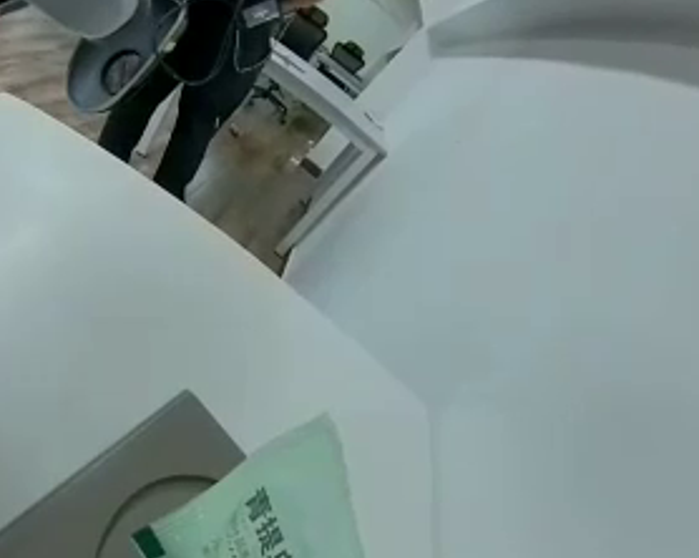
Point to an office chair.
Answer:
(302, 33)

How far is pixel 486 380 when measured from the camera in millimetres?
462

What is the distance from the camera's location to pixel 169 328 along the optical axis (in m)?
0.252

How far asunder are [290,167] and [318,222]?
1577 mm

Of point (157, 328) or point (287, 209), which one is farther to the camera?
point (287, 209)

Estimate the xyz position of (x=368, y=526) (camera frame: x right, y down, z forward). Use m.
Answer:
(0.028, 0.195, 0.277)

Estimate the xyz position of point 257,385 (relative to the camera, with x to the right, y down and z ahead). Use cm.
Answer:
(-6.8, 8.0, 28.2)

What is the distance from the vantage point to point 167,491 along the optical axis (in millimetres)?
111

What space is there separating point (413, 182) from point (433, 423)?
0.958 meters

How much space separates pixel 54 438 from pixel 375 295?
0.791 metres

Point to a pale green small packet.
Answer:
(270,521)

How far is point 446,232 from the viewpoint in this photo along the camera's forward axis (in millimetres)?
863

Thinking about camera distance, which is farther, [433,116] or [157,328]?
[433,116]

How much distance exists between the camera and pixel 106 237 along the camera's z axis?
26.4cm

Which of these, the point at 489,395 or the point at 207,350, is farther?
the point at 489,395

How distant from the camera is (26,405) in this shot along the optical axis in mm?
140

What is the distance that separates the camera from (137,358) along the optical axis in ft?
0.702

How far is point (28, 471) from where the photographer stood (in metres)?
0.120

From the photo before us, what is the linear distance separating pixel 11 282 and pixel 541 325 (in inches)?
20.25
